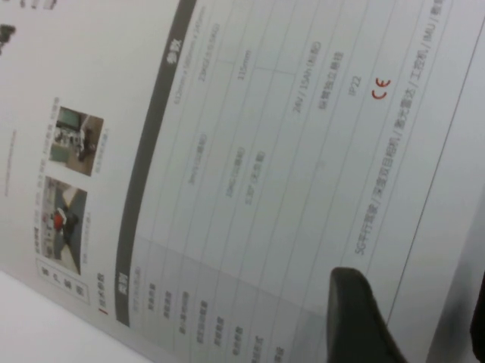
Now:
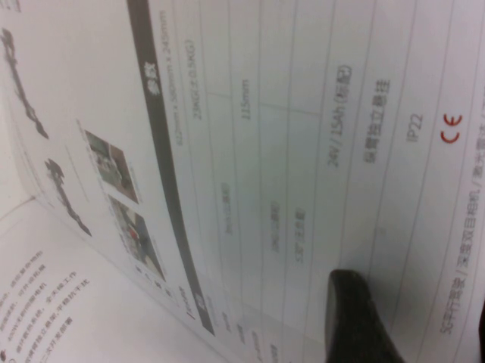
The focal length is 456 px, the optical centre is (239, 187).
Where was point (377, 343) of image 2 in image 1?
on the gripper
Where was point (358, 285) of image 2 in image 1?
on the gripper
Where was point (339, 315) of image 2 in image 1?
on the gripper
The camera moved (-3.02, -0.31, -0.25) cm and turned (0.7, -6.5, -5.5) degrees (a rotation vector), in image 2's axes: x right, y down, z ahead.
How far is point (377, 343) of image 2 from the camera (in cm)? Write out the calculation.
Same point in image 1: it moves with the camera, so can't triangulate
Depth ≈ 7.6 cm
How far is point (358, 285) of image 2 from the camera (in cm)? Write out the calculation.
Same point in image 1: it moves with the camera, so can't triangulate
Depth ≈ 9.9 cm
